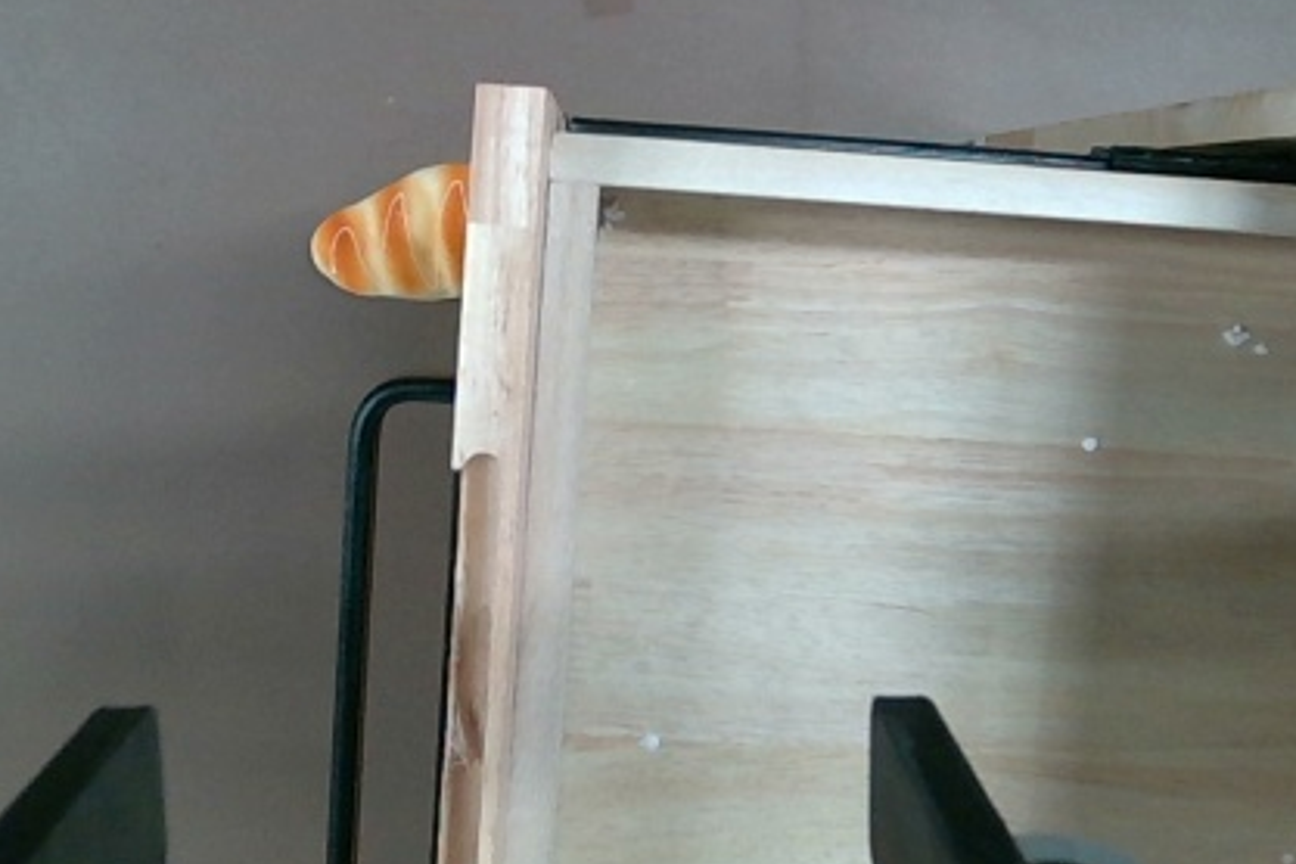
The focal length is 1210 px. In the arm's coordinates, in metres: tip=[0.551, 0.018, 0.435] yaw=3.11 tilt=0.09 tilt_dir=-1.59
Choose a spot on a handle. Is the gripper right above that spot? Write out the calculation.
Handle: pixel (346, 669)
Going straight down, the gripper lands at: (546, 447)
Offset right in the picture ~ -0.060 m
Offset up in the picture ~ -0.074 m
Picture right, in the arm's axes = (cos(yaw), sin(yaw)) = (cos(3.11), sin(3.11)) = (-1.000, 0.032)
Picture up, in the arm's axes = (-sin(yaw), cos(yaw)) = (-0.032, -1.000)
Move = offset right * picture right + offset up * picture up = -0.060 * (-1.000, 0.032) + (-0.074) * (-0.032, -1.000) = (0.062, 0.072) m
Target = tip + move = (0.551, 0.018) + (0.062, 0.072) = (0.613, 0.090) m
Length of the move = sqrt(0.062**2 + 0.072**2) = 0.095 m
Lined up (within 0.02 m)? 0.095 >= 0.02, so no
